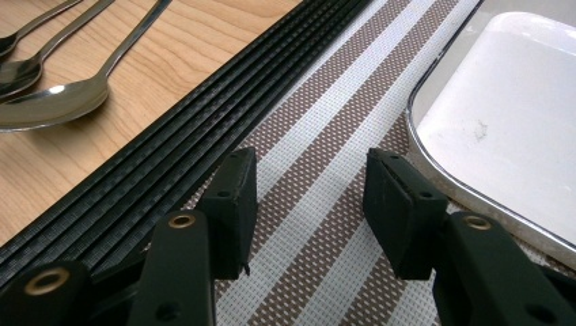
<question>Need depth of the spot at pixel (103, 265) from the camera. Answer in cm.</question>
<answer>9.7</answer>
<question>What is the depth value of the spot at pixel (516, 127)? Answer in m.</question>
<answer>0.129</answer>
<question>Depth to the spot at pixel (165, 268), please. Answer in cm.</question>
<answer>5.2</answer>
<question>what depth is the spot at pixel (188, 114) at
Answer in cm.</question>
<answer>13.0</answer>
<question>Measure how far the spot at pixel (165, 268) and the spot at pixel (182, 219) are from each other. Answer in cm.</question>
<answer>1.7</answer>
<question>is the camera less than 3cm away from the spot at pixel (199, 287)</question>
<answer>Nope</answer>
